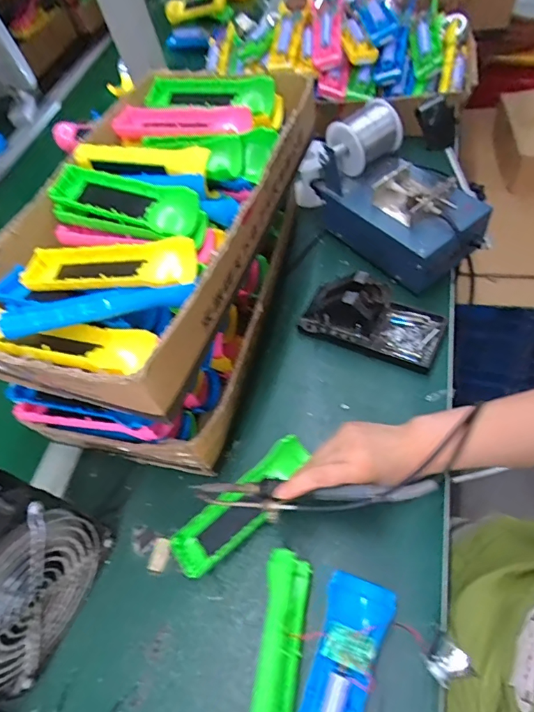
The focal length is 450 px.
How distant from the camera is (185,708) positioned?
37.8cm

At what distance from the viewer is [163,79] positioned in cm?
54.8

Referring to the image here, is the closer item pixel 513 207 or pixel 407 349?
pixel 407 349

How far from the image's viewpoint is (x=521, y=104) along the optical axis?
2.770 ft

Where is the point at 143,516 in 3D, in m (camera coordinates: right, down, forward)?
(-0.127, 0.166, 0.470)

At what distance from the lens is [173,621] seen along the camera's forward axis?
41.2 cm

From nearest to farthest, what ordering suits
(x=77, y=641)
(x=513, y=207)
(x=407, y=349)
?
(x=77, y=641) < (x=407, y=349) < (x=513, y=207)

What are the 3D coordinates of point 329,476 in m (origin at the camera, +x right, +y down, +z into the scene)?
(0.051, 0.099, 0.372)

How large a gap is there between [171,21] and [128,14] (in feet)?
2.522

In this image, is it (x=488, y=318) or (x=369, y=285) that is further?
(x=488, y=318)

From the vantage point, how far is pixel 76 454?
1.736 ft

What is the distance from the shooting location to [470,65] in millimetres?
678

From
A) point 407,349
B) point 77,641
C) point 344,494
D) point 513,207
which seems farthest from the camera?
point 513,207

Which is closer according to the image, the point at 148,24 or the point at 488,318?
the point at 148,24

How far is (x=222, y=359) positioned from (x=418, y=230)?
0.871ft

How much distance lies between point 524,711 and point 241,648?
22.3 centimetres

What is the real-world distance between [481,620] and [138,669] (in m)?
0.313

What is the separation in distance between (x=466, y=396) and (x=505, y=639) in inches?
32.85

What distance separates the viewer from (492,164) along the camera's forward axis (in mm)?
904

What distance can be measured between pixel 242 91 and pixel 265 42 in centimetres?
24.7

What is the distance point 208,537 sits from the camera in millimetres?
437

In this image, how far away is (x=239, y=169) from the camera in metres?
0.472

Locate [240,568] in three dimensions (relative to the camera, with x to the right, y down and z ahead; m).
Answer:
(-0.025, 0.200, 0.427)
